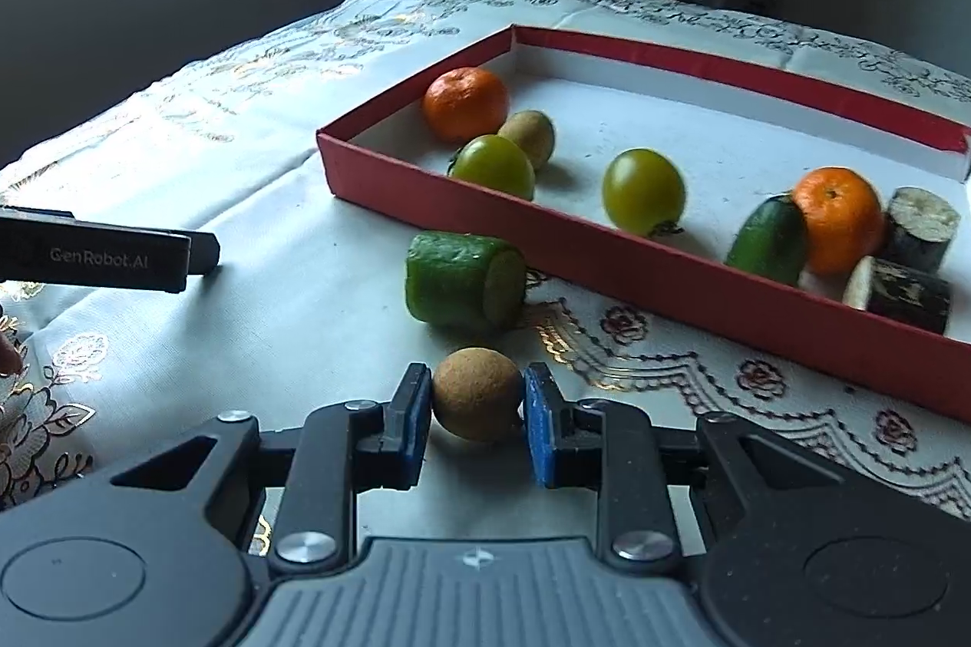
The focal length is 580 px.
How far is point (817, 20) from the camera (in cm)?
102.0
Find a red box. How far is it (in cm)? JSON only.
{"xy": [674, 279], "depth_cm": 18.0}
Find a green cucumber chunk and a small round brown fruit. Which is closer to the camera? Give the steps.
Green cucumber chunk: at (464, 279), depth ≈ 18.2 cm
Small round brown fruit: at (478, 394), depth ≈ 12.8 cm
Depths: 12.8 < 18.2
Closer to the camera: small round brown fruit
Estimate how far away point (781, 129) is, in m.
0.298
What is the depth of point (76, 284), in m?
0.149
